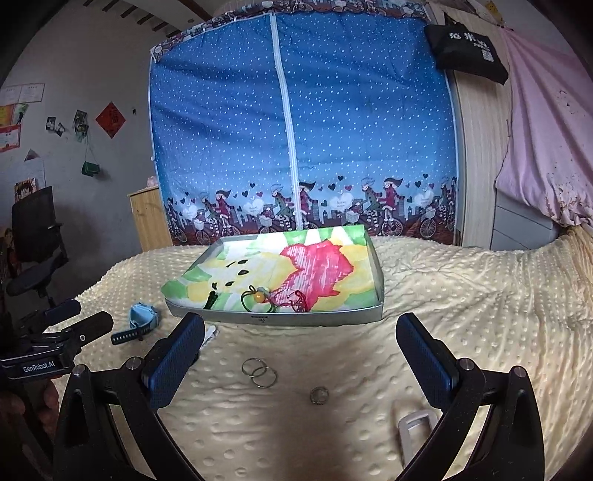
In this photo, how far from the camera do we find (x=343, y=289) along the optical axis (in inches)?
14.05

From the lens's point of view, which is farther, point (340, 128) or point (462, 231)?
point (462, 231)

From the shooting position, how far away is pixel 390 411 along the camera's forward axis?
0.541ft

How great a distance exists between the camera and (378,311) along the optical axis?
10.46 inches

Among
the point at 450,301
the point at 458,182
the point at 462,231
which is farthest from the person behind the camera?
the point at 462,231

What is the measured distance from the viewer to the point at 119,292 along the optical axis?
1.336 feet

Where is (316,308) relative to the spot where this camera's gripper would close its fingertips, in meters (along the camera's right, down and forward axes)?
(0.026, 0.049, 0.195)

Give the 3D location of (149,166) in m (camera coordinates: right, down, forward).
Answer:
(-1.701, -0.957, 2.086)

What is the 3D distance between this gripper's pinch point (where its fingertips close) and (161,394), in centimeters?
8.8

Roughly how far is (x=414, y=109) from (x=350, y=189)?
462 millimetres

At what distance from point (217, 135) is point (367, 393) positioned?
1.077m

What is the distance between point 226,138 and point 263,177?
26.3 centimetres

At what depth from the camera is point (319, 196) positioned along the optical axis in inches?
36.14

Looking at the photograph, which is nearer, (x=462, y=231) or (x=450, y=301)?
(x=450, y=301)

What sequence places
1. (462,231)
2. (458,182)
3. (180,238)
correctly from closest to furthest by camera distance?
(458,182), (462,231), (180,238)

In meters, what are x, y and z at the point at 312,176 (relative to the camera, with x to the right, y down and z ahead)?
(0.061, -0.300, 0.898)

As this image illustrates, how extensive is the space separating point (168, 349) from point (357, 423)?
186 mm

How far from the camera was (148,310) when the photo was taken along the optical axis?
1.041ft

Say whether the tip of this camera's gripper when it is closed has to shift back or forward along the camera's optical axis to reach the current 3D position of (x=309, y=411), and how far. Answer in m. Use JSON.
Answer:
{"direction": "forward", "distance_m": 0.054}

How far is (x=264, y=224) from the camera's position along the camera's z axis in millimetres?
1002

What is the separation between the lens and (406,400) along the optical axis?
6.72 inches

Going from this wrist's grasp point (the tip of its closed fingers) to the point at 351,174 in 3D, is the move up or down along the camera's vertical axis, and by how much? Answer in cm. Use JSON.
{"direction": "up", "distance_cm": 34.1}

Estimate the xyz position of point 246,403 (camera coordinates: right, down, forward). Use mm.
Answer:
(-53, 158, 190)

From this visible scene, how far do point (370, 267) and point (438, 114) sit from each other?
836 millimetres

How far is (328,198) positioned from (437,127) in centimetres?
59.1

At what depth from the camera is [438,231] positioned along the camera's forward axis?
0.914 metres

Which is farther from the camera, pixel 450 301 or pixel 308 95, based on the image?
pixel 308 95
